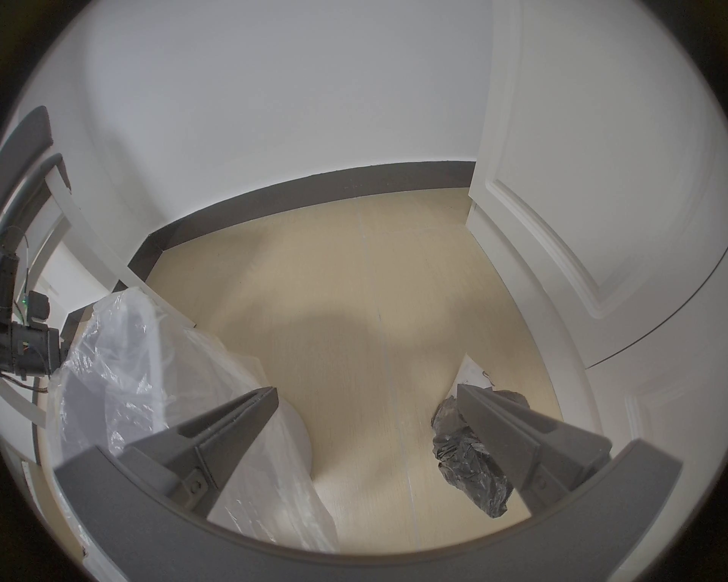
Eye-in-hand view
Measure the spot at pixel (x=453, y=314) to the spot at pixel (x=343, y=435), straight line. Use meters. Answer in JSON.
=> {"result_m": 0.259}
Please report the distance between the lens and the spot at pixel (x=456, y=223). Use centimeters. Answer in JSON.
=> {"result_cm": 46.2}
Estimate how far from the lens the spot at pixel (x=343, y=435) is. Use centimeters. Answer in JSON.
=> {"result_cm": 23.3}
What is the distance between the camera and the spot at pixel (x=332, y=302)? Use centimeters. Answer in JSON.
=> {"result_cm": 35.9}
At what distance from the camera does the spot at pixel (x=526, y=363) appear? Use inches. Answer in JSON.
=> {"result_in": 10.0}
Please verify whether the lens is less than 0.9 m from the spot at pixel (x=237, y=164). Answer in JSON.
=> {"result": true}
